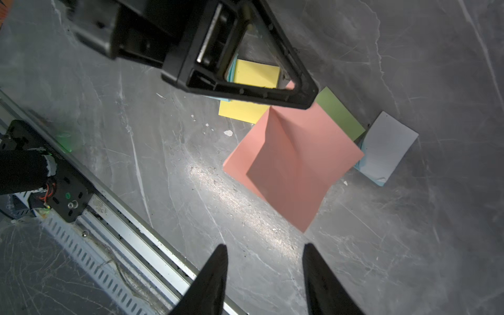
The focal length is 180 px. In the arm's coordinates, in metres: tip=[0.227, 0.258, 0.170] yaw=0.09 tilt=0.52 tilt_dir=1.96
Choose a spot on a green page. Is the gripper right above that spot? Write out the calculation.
Green page: at (328, 101)
Where the gripper would land: (279, 196)
Offset right in the picture ≈ 0.064 m
Offset up in the picture ≈ 0.122 m
Picture right, in the arm's axes = (cos(yaw), sin(yaw)) = (cos(0.09), sin(0.09)) = (0.996, 0.090)
Picture up, in the arm's axes = (-sin(yaw), cos(yaw)) = (-0.090, 0.996)
Move = offset right × picture right + offset up × picture up = 0.064 × (0.996, 0.090) + 0.122 × (-0.090, 0.996) = (0.053, 0.127) m
Target = tip + move = (0.227, 0.258) + (0.053, 0.127) = (0.280, 0.385) m
Distance to move = √(0.053² + 0.127²) = 0.138 m
Lined up (within 0.02 m)? 0.138 ≥ 0.02, so no
